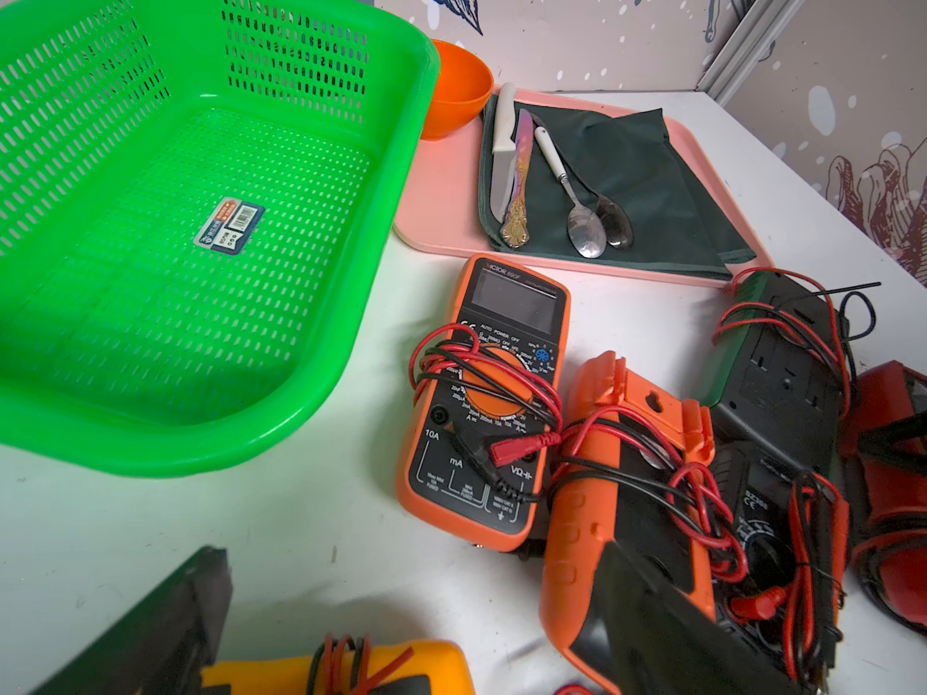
To bring the fingertips to the yellow multimeter at (394, 665), the gripper must move one centimetre left, nine centimetres down and two centimetres forward.
Relative to the jaws, the side-to-side position of the bright green basket at (165, 456) is eight centimetres left.
The remaining forward travel before the fingers are even with the bright green basket at (165, 456) is four centimetres.
